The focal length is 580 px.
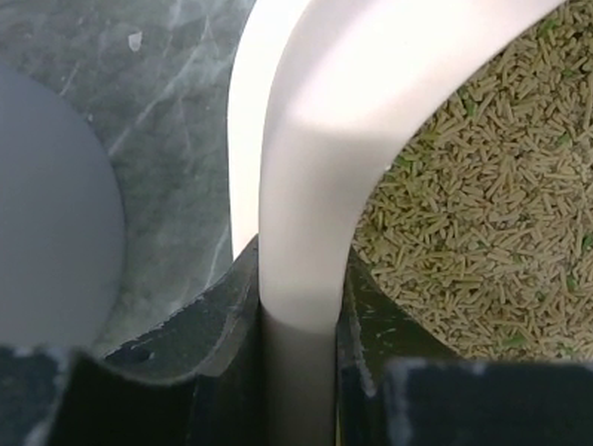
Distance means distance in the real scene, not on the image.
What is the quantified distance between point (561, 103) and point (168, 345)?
165 millimetres

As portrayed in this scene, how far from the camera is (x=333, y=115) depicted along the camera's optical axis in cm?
9.2

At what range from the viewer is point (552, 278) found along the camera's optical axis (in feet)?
0.72

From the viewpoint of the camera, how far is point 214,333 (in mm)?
88

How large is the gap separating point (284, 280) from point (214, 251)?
0.21m

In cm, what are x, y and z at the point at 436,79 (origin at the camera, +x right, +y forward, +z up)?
(2.1, 8.6, 2.2)

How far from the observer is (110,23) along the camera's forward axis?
316mm

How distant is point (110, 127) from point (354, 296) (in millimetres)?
249

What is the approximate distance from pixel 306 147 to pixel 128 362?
0.139 ft

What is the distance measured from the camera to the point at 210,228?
12.10 inches

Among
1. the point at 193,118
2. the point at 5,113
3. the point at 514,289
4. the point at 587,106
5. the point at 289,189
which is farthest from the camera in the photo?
the point at 193,118

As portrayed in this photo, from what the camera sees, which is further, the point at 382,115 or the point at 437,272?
the point at 437,272

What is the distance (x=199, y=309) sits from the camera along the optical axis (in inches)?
3.88

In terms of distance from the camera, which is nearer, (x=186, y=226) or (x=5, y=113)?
(x=5, y=113)

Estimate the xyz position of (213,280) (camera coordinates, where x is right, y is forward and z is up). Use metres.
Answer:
(-0.043, 0.308, -0.029)

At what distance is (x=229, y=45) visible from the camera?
302 mm

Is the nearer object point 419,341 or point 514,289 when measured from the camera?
point 419,341

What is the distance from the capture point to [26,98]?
0.901 feet

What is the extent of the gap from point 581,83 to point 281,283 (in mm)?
143

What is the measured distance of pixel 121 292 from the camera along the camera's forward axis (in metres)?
0.32

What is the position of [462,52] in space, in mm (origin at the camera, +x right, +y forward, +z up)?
(25, 83, 25)

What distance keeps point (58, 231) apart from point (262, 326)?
7.50 inches

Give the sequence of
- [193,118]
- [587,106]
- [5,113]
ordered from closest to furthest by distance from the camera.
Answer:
[587,106], [5,113], [193,118]
